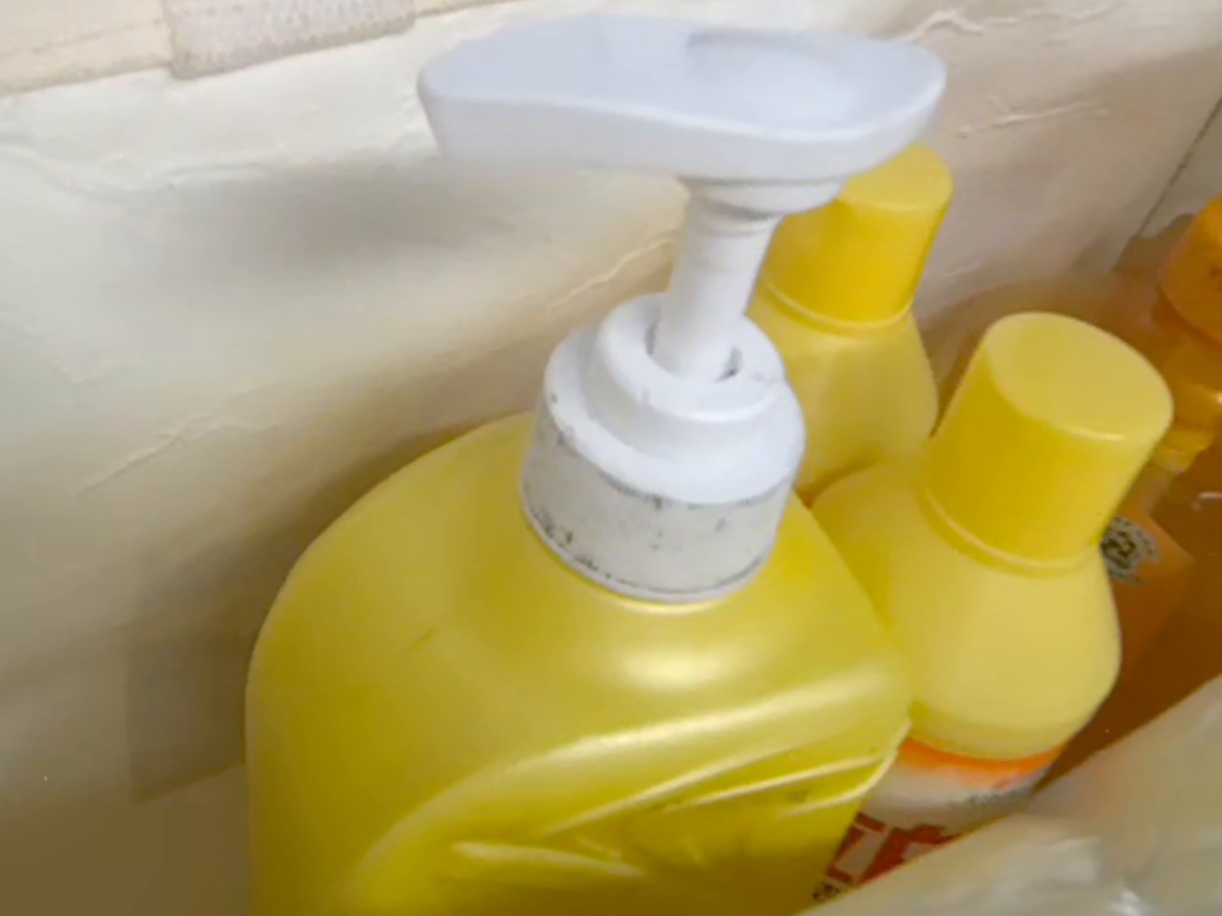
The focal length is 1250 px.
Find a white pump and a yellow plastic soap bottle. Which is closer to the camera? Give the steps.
White pump: pixel (760, 116), depth: about 12.6 cm
Yellow plastic soap bottle: pixel (573, 691), depth: about 16.4 cm
Depths: 12.6 < 16.4
Closer to the camera: white pump
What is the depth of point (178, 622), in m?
0.227
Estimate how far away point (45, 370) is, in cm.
17.7
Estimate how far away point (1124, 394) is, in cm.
18.0
